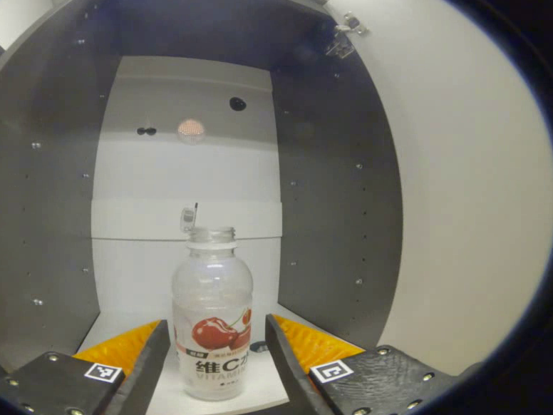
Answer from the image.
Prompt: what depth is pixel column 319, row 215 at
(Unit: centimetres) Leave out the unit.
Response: 34.5

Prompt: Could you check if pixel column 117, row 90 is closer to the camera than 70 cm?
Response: Yes

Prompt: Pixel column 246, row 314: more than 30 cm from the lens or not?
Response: No

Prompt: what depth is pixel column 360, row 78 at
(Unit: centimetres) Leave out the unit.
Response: 23.5

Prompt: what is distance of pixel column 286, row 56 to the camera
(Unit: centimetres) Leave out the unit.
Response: 39.6

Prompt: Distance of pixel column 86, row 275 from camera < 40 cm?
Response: Yes

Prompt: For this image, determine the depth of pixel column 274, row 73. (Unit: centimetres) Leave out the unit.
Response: 45.9

